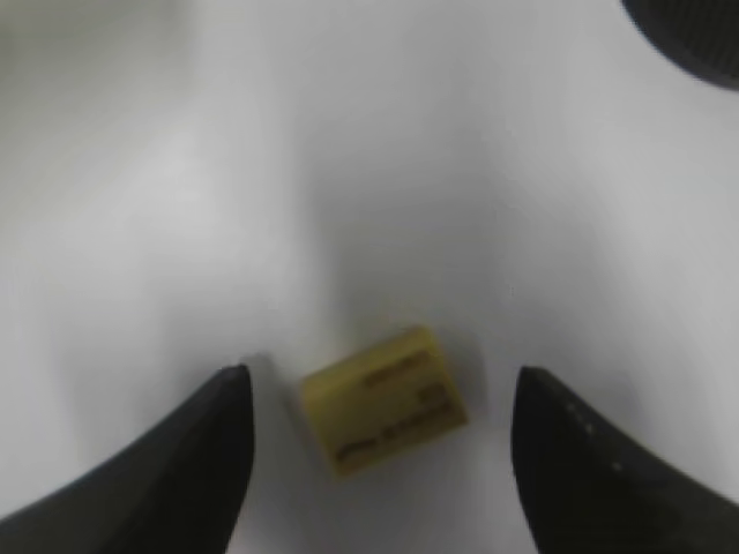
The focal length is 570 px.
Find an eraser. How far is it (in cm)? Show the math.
Location: (385, 399)
Opposite edges: (314, 432), (448, 372)
Span in pixels = sqrt((448 - 314)**2 + (432 - 372)**2) = 147 px
True span ~ 3.2 cm
Depth = focal length * true span / span in pixels = 570 * 3.2 / 147 = 12.4 cm
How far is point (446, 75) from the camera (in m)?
0.12
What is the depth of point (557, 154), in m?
0.13
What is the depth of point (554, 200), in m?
0.13
